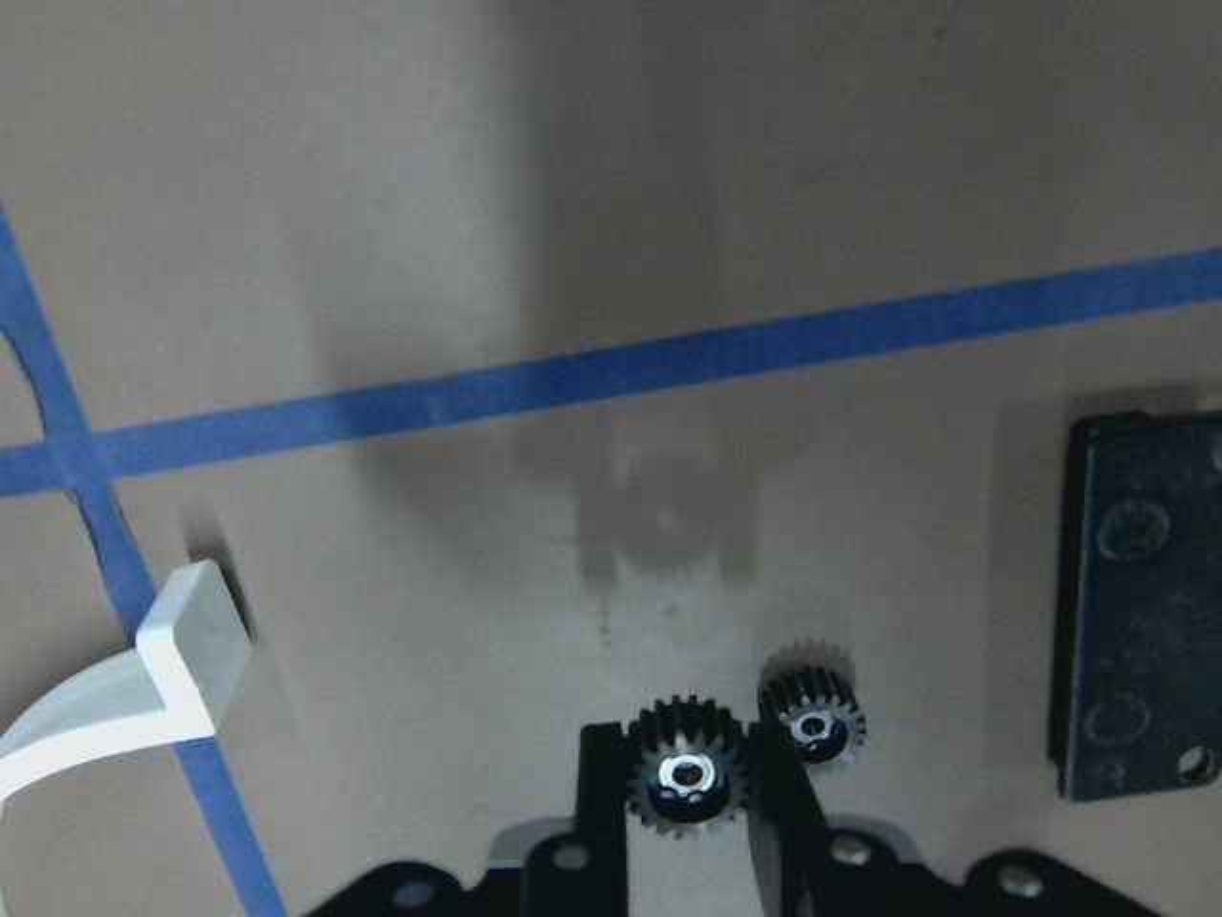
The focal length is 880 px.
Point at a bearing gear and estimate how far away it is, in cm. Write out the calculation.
Location: (690, 784)
Edge pixels: (689, 700), (689, 835)
Span in the image = 835 - 700 = 135 px
Real span ≈ 2.3 cm
Distance = focal length × real span / span in the image = 880 × 2.3 / 135 = 15.0 cm
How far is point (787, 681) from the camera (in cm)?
19.4
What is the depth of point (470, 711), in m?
0.194
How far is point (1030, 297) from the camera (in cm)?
16.6
